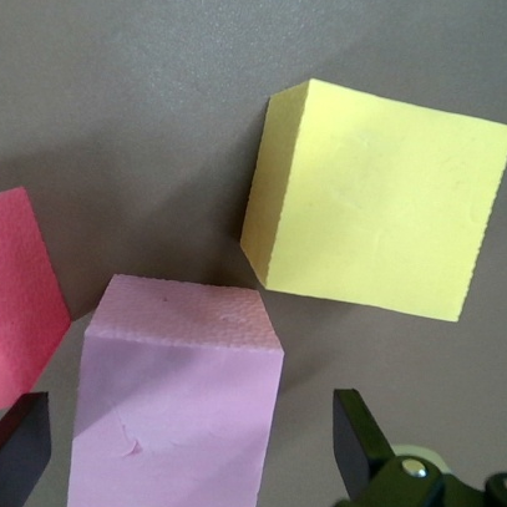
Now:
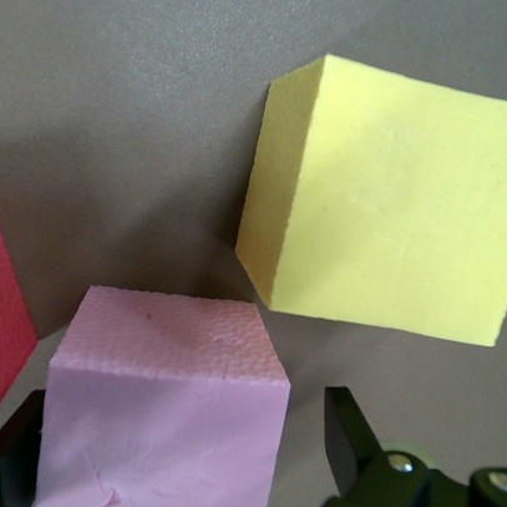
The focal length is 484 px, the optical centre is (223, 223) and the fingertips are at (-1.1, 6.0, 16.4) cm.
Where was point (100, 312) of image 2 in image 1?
[123, 295]
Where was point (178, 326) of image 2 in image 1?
[190, 307]
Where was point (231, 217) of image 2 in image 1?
[236, 214]
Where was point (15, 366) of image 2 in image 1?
[54, 341]
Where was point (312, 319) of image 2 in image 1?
[301, 297]
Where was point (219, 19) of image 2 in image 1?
[225, 42]
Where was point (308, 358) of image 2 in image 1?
[304, 339]
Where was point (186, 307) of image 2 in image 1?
[197, 292]
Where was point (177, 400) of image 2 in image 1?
[189, 365]
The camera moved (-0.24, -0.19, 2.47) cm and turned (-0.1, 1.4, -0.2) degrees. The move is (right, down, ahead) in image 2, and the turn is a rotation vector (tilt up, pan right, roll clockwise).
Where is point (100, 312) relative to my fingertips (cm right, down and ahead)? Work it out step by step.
Match in image 1: (123, 295)
Lens distortion: small
Corrected for the turn = (123, 295) rotated by (0.1, -1.4, 0.2) degrees = (110, 294)
Disparity in y = 294 - 312 = -18 px
Pixels from centre = 294 - 223 = 71 px
Depth = (focal length · move down - pixels from centre · move ahead) / disparity = (484 · (-0.19) - 71 · 2.47) / (-18) = (-91.96 - 175.37) / (-18) = -267.33 / (-18) = 14.9 cm
Right of the camera = (x - centre x) · depth / focal length = (100 - 223) · 14.9 / 484 = -3.8 cm
Down from the camera = (y - centre y) · depth / focal length = (312 - 223) · 14.9 / 484 = 2.7 cm
From the fingertips = (right, down, depth) - fingertips = (-3.8, 2.7, 14.9) - (-1.1, 6.0, 16.4) = (-2.7, -3.3, -1.5) cm
Would closing now pinch that exact spot? no
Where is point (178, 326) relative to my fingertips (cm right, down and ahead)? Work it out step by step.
Match in image 1: (190, 307)
Lens distortion: small
Corrected for the turn = (190, 307) rotated by (0.1, -1.4, 0.2) degrees = (178, 306)
Disparity in y = 306 - 326 = -20 px
Pixels from centre = 306 - 223 = 83 px
Depth = (focal length · move down - pixels from centre · move ahead) / disparity = (484 · (-0.19) - 83 · 2.47) / (-20) = (-91.96 - 205.01) / (-20) = -296.97 / (-20) = 14.8 cm
Right of the camera = (x - centre x) · depth / focal length = (178 - 223) · 14.8 / 484 = -1.4 cm
Down from the camera = (y - centre y) · depth / focal length = (326 - 223) · 14.8 / 484 = 3.1 cm
From the fingertips = (right, down, depth) - fingertips = (-1.4, 3.1, 14.8) - (-1.1, 6.0, 16.4) = (-0.3, -2.9, -1.6) cm
Would closing now pinch that exact spot? no
